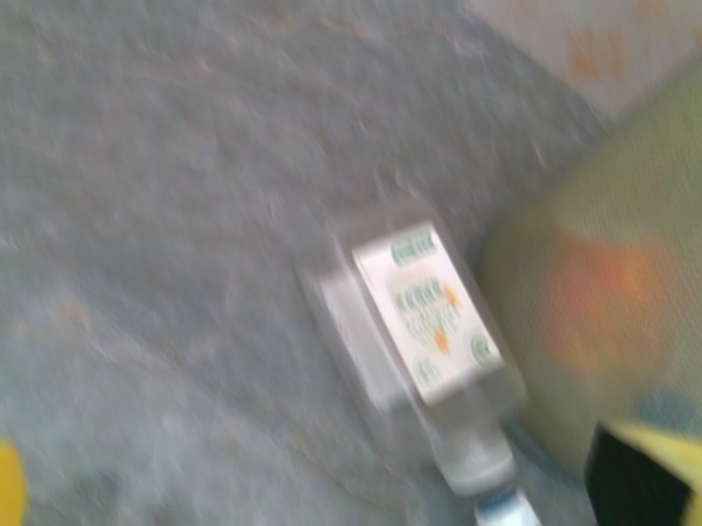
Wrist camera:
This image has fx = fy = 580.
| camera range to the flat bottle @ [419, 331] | 13 in |
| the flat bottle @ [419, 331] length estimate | 6 in |
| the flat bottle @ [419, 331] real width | 4 in |
